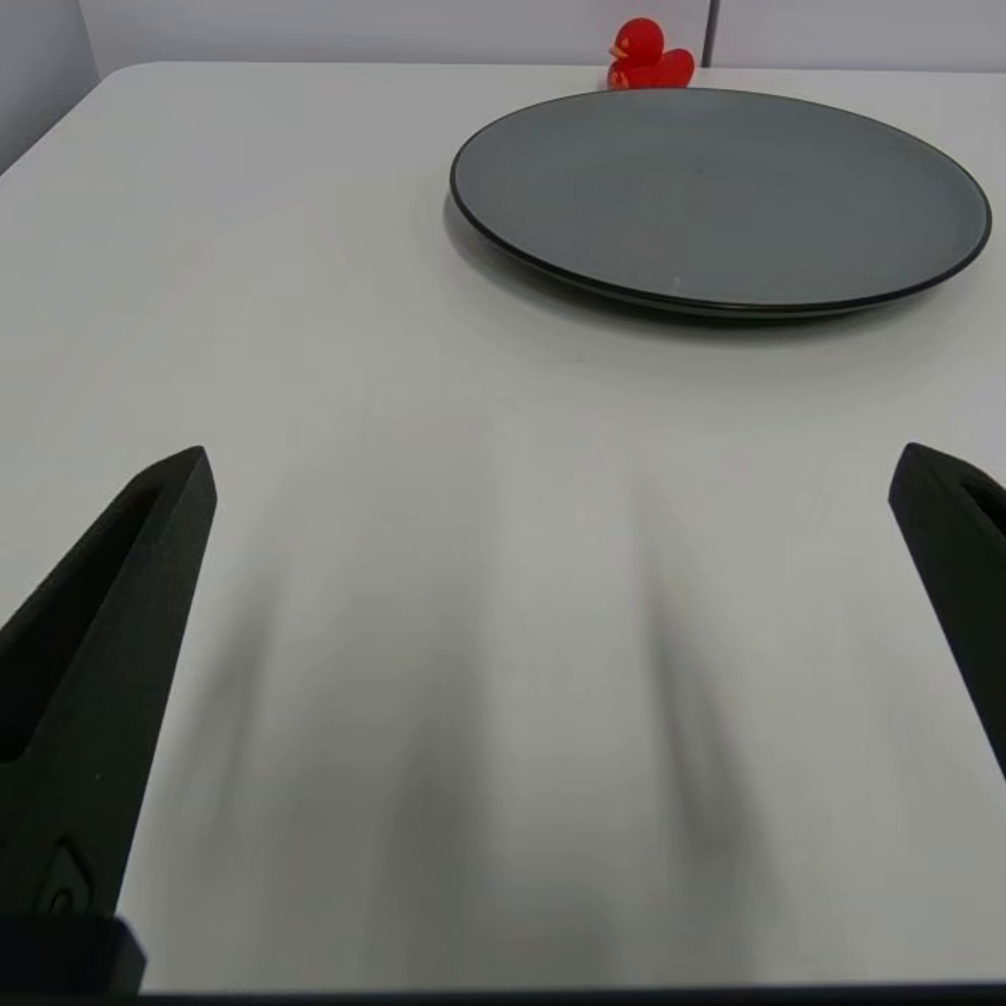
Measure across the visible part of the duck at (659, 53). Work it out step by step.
True size: about 4.7 cm
Endpoints: (611, 53), (690, 53)
Size in pixels = 690 - 611 = 79 px
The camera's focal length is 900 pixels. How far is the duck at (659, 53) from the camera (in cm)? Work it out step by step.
Depth = focal length * true size / size in pixels = 900 * 4.7 / 79 = 53.5 cm
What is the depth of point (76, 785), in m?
0.077
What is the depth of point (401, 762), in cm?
20.7
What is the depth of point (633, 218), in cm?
39.9
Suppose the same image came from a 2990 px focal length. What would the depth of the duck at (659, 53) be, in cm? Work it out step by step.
Depth = focal length * true size / size in pixels = 2990 * 4.7 / 79 = 177.9 cm
